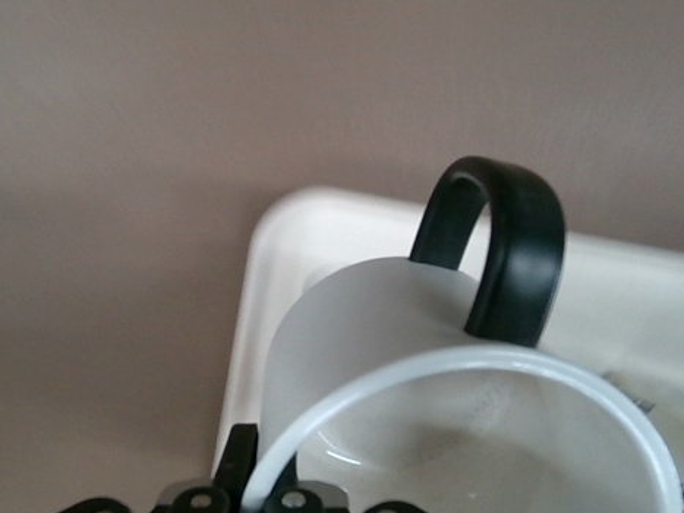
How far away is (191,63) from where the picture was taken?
10.41 inches

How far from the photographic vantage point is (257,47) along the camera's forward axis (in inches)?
10.53

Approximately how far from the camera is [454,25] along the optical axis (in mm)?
278

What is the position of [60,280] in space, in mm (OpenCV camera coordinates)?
(-138, 12, 269)

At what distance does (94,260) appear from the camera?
27.0 cm

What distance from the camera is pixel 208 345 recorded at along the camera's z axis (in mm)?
282

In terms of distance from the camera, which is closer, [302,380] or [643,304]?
[302,380]

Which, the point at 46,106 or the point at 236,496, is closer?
the point at 236,496

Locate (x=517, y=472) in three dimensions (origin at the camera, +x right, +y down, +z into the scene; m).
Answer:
(0.052, 0.065, 0.173)

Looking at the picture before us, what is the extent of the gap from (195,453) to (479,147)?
21.2cm

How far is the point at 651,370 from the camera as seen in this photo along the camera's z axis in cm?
31.0

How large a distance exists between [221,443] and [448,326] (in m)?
0.193

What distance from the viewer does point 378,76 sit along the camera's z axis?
277 mm

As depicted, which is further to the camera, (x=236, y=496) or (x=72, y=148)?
(x=72, y=148)

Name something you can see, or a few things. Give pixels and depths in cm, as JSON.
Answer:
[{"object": "cup", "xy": [410, 348], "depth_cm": 11.7}, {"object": "tray", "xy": [265, 260], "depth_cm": 27.4}]

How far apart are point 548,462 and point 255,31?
21.8cm

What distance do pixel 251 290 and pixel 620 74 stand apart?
0.694 feet

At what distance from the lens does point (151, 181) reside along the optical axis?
269 mm
